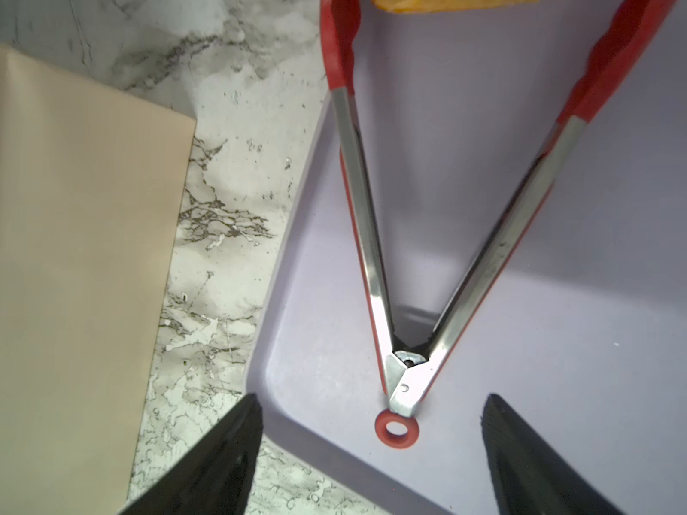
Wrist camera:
<question>How far ahead of the fingertips is the lilac tray at (632, 333), measured along the gripper's pointing direction?
Options: 1.7 centimeters | 4.0 centimeters | 1.2 centimeters | 2.7 centimeters</question>
<answer>4.0 centimeters</answer>
<question>Does the end effector need a leftward or rightward shift to align with the lilac tray at (632, 333)?
Options: right | left</question>
<answer>right</answer>
<question>how far from the cream paper bag at (80, 152) are the gripper tips right now
Options: 16.1 centimeters | 28.1 centimeters</question>
<answer>16.1 centimeters</answer>
